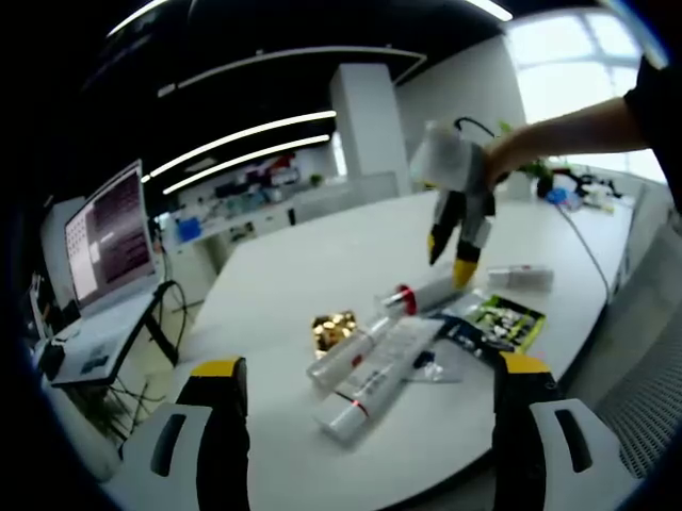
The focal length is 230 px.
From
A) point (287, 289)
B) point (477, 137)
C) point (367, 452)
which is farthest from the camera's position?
point (477, 137)

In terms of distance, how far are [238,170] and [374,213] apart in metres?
4.794

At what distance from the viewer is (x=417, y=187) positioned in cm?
333.5

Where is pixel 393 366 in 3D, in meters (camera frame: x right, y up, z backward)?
(0.030, -0.104, -0.208)

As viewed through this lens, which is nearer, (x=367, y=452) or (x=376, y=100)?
(x=367, y=452)

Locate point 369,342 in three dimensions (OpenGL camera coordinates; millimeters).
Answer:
(7, -92, -252)

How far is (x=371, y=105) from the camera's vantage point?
2334mm

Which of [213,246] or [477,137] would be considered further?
[213,246]

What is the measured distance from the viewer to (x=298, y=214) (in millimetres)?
1317

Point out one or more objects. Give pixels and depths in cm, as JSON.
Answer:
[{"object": "desk", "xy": [320, 256], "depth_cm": 61.7}]

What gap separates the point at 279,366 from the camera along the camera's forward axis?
0.861ft

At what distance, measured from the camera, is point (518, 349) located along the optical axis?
20.1 cm

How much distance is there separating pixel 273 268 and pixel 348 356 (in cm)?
44.8

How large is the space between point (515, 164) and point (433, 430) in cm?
30.5

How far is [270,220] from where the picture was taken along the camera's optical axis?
217.3cm

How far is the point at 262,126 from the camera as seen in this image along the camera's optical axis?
3.628 meters

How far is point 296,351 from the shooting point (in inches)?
11.25

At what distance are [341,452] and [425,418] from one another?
3.27 inches
